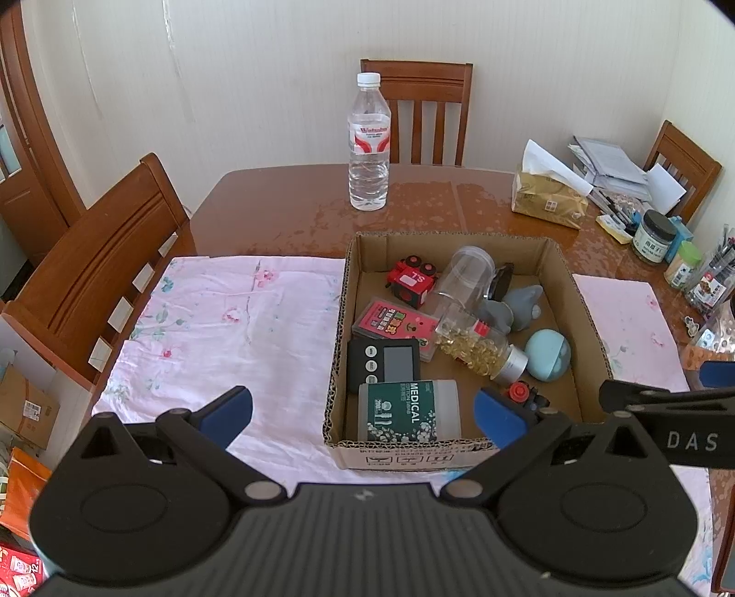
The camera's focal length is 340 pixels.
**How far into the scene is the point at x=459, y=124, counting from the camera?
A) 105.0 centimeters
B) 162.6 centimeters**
A

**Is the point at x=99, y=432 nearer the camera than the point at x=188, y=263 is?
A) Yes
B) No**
A

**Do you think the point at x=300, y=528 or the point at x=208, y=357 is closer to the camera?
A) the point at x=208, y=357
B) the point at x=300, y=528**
B

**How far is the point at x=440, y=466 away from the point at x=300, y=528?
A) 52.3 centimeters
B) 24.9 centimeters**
B

